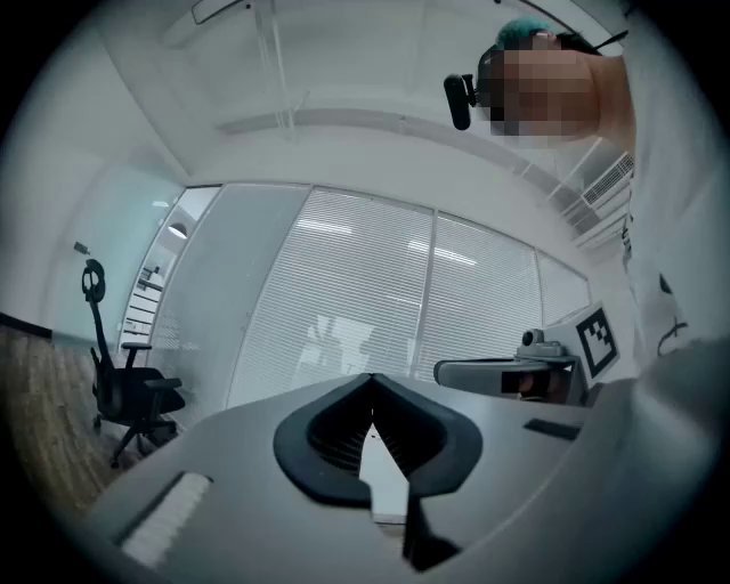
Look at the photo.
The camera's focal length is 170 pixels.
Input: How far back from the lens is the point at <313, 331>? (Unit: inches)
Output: 40.5 in
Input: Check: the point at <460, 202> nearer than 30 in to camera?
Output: no
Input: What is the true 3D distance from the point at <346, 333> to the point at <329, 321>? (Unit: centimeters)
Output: 13.3 cm
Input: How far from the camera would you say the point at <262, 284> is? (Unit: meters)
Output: 1.121 m
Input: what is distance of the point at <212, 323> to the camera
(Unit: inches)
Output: 40.4 in
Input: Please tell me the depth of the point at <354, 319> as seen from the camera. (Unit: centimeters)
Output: 105.6 cm
